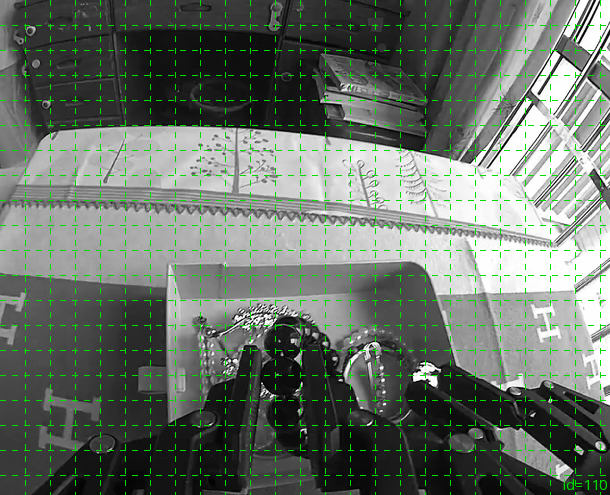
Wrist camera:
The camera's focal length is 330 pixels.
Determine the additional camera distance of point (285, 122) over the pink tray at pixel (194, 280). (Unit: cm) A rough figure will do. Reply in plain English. Roughly 86 cm farther from the camera.
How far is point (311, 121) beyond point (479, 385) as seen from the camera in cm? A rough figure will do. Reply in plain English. Point (311, 121) sits 70 cm further back.
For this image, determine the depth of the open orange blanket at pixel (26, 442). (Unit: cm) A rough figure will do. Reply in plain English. Around 13 cm.
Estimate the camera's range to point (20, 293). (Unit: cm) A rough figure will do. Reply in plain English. 19 cm from the camera.
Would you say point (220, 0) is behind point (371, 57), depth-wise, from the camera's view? no
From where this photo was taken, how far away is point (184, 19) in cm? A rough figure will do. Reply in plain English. It's about 73 cm away.
